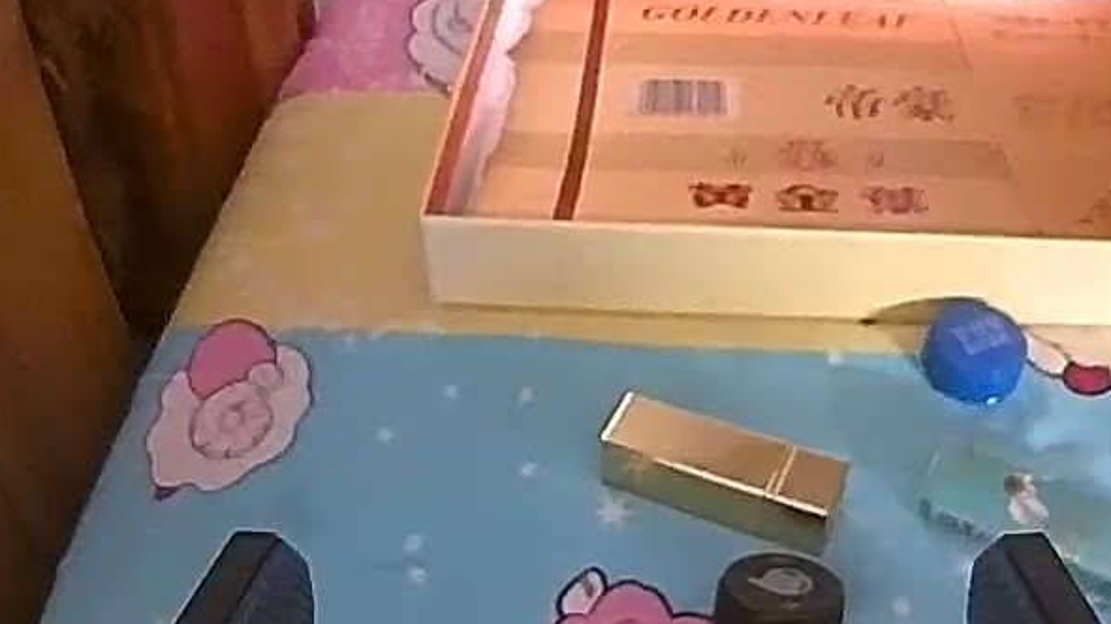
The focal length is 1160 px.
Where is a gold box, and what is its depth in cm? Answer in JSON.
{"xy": [717, 468], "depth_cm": 28.0}
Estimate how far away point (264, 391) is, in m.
0.316
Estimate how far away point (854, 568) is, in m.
0.277
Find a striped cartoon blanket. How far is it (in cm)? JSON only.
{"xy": [373, 461], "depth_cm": 29.9}
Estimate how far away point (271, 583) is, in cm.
10.3
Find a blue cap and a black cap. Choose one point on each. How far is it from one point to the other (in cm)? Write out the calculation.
Blue cap: pixel (972, 348), depth ≈ 31.7 cm
Black cap: pixel (781, 604), depth ≈ 25.0 cm
Offset across the image ≈ 8.0 cm
Depth offset = 31.7 - 25.0 = 6.7 cm
Straight-line distance = sqrt(offset across the image^2 + depth offset^2) = sqrt(8.0^2 + 6.7^2) = 10.4 cm
